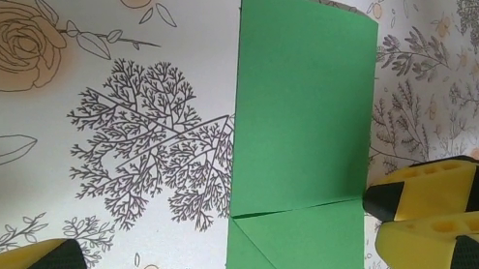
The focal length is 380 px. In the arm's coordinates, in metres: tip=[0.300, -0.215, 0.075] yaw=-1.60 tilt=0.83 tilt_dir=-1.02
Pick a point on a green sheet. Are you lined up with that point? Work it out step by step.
Green sheet: at (307, 52)
Where the gripper would land, going straight down: (155, 207)
Gap right in the picture ~ 0.081 m
Gap up in the picture ~ 0.062 m
Picture right, in the arm's axes = (cos(yaw), sin(yaw)) = (cos(-1.60), sin(-1.60)) = (-0.029, -1.000)
Picture up, in the arm's axes = (-sin(yaw), cos(yaw)) = (1.000, -0.029)
Move = gap right * picture right + gap up * picture up = 0.081 * (-0.029, -1.000) + 0.062 * (1.000, -0.029) = (0.060, -0.083) m
New position = tip + move = (0.300, -0.215) + (0.060, -0.083) = (0.360, -0.298) m
Distance to move = sqrt(0.060**2 + (-0.083)**2) = 0.102 m
Lined up (within 0.02 m)? 0.102 >= 0.02, so no
